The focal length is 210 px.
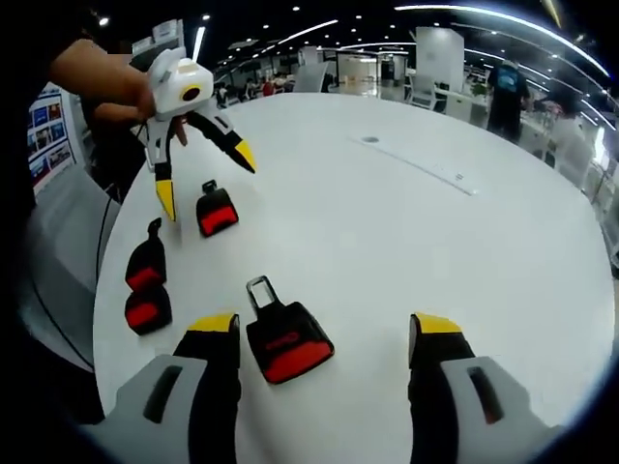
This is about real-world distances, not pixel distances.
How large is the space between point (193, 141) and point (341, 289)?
0.863 meters

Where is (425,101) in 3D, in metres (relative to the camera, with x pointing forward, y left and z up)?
(2.256, -1.589, 1.826)

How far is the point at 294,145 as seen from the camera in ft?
1.434

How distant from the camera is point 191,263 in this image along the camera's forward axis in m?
0.205

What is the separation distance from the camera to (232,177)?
14.00 inches

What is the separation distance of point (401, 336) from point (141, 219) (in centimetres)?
45.8

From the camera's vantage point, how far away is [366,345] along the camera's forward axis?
0.129 m

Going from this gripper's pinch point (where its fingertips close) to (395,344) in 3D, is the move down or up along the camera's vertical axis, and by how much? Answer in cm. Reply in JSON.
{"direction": "down", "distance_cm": 2.6}

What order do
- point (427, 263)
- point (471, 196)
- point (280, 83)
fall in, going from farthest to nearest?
point (280, 83) > point (471, 196) > point (427, 263)

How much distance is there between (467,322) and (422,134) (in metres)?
0.488

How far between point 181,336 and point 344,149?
15.94 inches

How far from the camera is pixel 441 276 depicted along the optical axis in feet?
0.527

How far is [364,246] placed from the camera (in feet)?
0.659

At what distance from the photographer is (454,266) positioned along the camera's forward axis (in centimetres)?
16.6

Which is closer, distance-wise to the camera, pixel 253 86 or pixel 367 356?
pixel 367 356

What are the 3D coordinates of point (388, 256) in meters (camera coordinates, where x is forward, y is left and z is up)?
(0.188, -0.070, -0.029)

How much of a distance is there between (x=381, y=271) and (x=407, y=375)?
0.317 ft

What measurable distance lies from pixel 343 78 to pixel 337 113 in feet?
18.481

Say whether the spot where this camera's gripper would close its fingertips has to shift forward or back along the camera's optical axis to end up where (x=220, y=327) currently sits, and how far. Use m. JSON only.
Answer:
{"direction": "back", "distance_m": 0.040}

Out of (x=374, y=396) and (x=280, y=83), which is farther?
(x=280, y=83)

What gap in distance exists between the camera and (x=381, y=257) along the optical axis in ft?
0.616

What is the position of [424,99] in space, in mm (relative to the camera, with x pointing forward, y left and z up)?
(2246, -1578, 1872)

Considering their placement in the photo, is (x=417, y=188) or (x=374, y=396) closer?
(x=374, y=396)

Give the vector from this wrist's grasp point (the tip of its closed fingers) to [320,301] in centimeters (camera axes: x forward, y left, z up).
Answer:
(3.6, 0.0, 0.0)

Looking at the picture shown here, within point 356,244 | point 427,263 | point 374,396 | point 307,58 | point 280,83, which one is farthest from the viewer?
point 307,58

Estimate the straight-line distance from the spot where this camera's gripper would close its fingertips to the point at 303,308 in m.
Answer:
0.016

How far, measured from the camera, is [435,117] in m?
0.643
